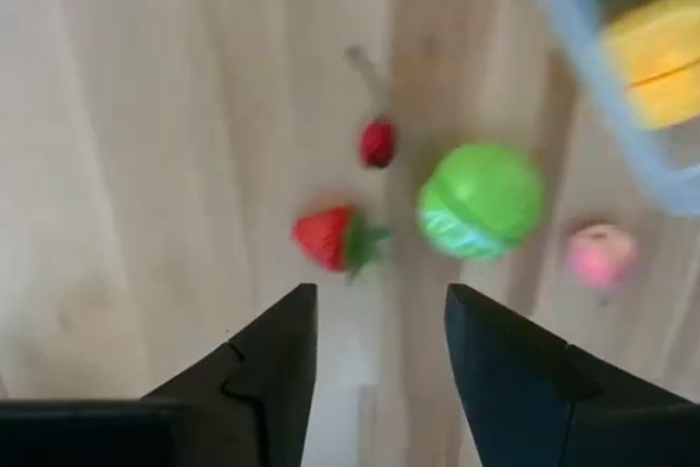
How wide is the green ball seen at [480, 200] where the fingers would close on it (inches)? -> 2.2 in
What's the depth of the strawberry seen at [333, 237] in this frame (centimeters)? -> 21.7 cm
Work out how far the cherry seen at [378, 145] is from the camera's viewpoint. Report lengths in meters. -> 0.204 m
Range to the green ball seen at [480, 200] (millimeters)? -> 193 mm
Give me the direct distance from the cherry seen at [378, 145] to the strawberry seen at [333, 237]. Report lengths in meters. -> 0.047 m
